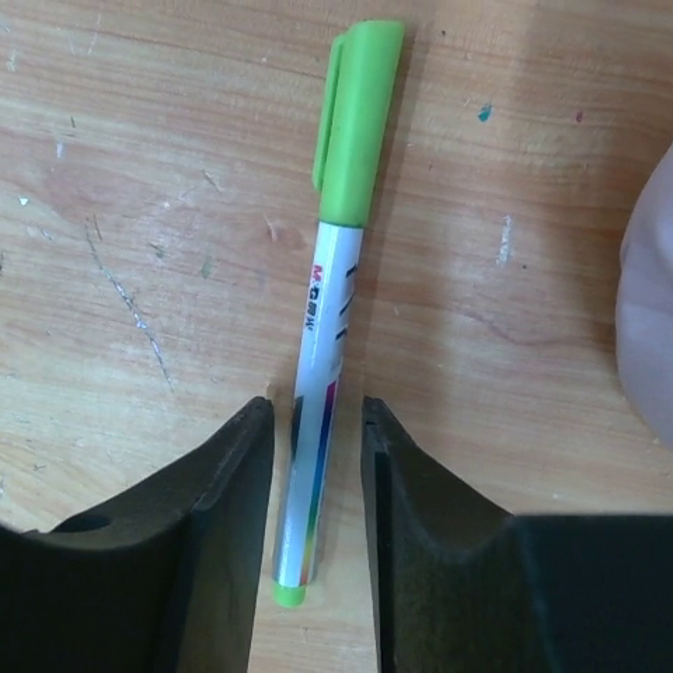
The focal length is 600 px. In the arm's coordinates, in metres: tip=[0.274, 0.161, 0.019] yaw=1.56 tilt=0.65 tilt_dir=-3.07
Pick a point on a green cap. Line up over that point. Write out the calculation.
Green cap: at (365, 52)
Spot straight below the gripper: (317, 412)
Offset right in the picture ≈ 0.012 m
Offset up in the picture ≈ 0.080 m
Picture right, in the arm's axes = (cos(yaw), sin(yaw)) = (cos(1.56), sin(1.56)) = (0.011, 1.000)
Picture up, in the arm's axes = (-sin(yaw), cos(yaw)) = (-1.000, 0.011)
Move = offset right * picture right + offset up * picture up = 0.012 * (0.011, 1.000) + 0.080 * (-1.000, 0.011) = (-0.080, 0.013) m
New position = tip + move = (0.274, 0.161) + (-0.080, 0.013) = (0.194, 0.174) m
Length of the move = sqrt((-0.080)^2 + 0.013^2) = 0.081 m
Lined up before moving (within 0.02 m)? 0.081 >= 0.02, so no
